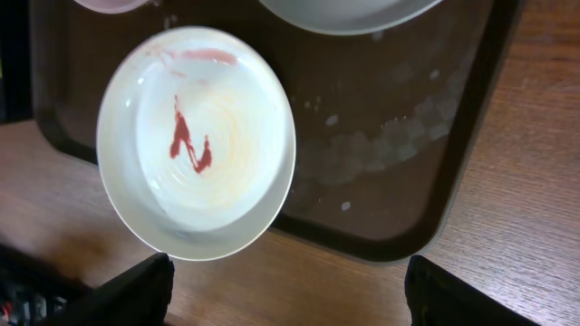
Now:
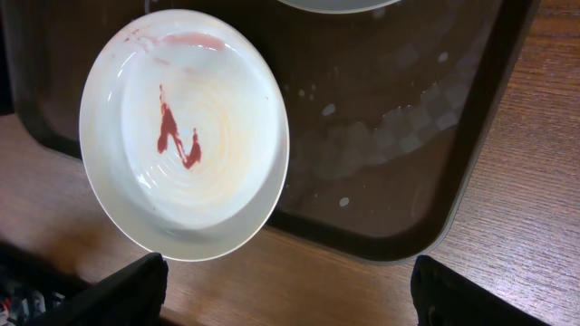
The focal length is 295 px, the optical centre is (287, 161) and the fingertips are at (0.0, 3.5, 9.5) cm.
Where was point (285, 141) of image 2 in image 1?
[291, 148]
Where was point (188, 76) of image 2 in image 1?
[203, 87]
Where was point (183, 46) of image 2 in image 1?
[199, 60]
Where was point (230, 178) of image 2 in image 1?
[238, 183]
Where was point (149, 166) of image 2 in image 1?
[161, 170]
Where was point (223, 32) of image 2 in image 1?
[236, 47]
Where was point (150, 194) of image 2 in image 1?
[161, 197]
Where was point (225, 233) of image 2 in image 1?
[231, 234]
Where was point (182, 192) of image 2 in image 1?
[192, 195]
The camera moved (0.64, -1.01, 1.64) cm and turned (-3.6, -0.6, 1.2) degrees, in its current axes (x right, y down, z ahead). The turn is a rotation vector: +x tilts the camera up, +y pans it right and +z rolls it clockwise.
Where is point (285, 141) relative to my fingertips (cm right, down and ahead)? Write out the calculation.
Match in image 1: (291, 148)
Lens distortion: small
Corrected for the turn = (291, 148) rotated by (3.6, 0.6, -1.2) degrees = (294, 129)
Parallax in y = 129 - 141 = -12 px
Pixels from centre = 129 - 161 = -32 px
Depth = (focal length × move down - pixels from centre × move ahead) / parallax = (295 × (-1.01) - (-32) × 1.64) / (-12) = (-297.95 - (-52.48)) / (-12) = -245.47 / (-12) = 20.5 cm
Right of the camera = (x - centre x) × depth / focal length = (285 - 287) × 20.5 / 295 = -0.1 cm
Down from the camera = (y - centre y) × depth / focal length = (141 - 161) × 20.5 / 295 = -1.4 cm
From the fingertips = (right, down, depth) - fingertips = (-0.1, -1.4, 20.5) - (0.0, 3.5, 9.5) = (-0.1, -4.9, 11.0) cm
Would closing now pinch that exact spot? no
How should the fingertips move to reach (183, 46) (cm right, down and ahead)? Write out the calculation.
Match in image 1: (199, 60)
Lens distortion: small
Corrected for the turn = (199, 60) rotated by (3.6, 0.6, -1.2) degrees = (198, 41)
Parallax in x = 198 - 183 = 15 px
Pixels from centre = 198 - 287 = -89 px
Depth = (focal length × move right - pixels from centre × move ahead) / parallax = (295 × 0.64 - (-89) × 1.64) / 15 = (188.8 - (-145.96)) / 15 = 334.76 / 15 = 22.3 cm
Right of the camera = (x - centre x) × depth / focal length = (183 - 287) × 22.3 / 295 = -7.9 cm
Down from the camera = (y - centre y) × depth / focal length = (46 - 161) × 22.3 / 295 = -8.7 cm
From the fingertips = (right, down, depth) - fingertips = (-7.9, -8.7, 22.3) - (0.0, 3.5, 9.5) = (-7.9, -12.2, 12.8) cm
Would closing now pinch that exact spot? no
